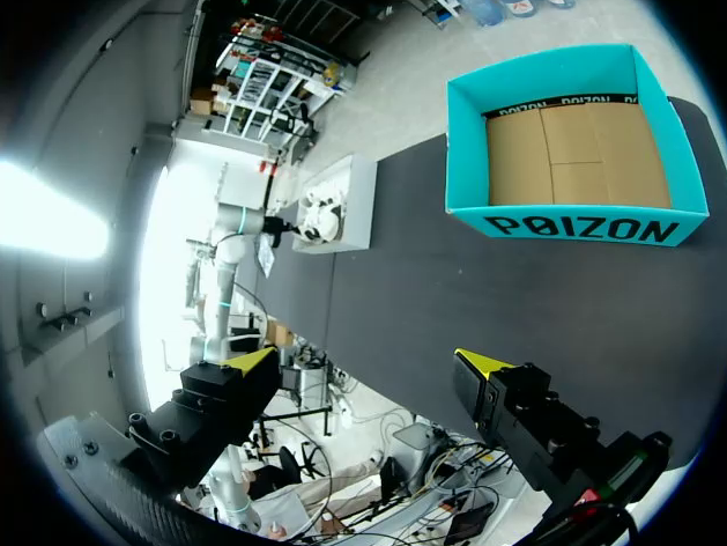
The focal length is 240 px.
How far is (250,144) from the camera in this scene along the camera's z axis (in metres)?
4.468

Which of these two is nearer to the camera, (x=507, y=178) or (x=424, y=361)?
(x=507, y=178)

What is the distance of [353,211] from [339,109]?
10.165 ft

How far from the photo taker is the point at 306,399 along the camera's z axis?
2.057 m

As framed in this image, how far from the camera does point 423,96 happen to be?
1679mm

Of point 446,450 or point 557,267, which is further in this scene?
point 446,450

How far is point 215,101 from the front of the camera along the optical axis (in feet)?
10.233

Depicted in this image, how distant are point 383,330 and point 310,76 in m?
3.497

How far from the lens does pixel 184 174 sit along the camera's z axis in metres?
3.707

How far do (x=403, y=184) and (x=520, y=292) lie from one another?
424mm

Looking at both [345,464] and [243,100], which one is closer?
[345,464]

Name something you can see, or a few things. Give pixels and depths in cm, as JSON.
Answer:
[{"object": "teal box", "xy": [573, 224], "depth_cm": 24.2}]

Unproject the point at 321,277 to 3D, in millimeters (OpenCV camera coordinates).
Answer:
(-164, 16, 957)

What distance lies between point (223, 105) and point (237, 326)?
4.494 m

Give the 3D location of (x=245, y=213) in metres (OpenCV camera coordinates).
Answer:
(-0.413, -0.206, 0.770)

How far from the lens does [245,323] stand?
477.7 centimetres

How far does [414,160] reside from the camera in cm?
61.7

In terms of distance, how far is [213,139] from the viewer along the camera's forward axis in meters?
3.913
